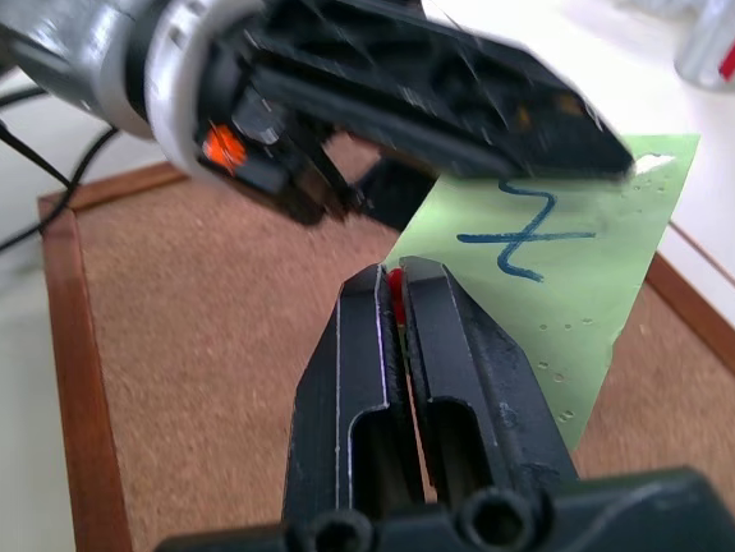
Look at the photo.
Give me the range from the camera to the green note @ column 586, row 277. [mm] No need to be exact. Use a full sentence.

The range from the camera to the green note @ column 586, row 277 is 104 mm.

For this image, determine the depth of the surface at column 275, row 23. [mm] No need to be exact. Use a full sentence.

In this image, the depth of the surface at column 275, row 23 is roughly 120 mm.

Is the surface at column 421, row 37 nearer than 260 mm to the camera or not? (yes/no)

Yes.

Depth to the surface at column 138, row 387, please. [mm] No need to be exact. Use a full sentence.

The distance between the lens and the surface at column 138, row 387 is 218 mm.

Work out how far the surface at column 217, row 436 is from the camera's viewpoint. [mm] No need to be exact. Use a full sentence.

The range from the camera to the surface at column 217, row 436 is 208 mm.

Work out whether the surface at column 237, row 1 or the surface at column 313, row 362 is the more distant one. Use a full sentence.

Of the surface at column 237, row 1 and the surface at column 313, row 362, the one sitting further away is the surface at column 237, row 1.

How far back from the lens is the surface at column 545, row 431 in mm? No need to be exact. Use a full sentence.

The depth of the surface at column 545, row 431 is 63 mm.

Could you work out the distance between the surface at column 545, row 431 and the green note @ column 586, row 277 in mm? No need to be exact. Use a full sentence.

Measured point to point, the surface at column 545, row 431 and the green note @ column 586, row 277 are 50 mm apart.

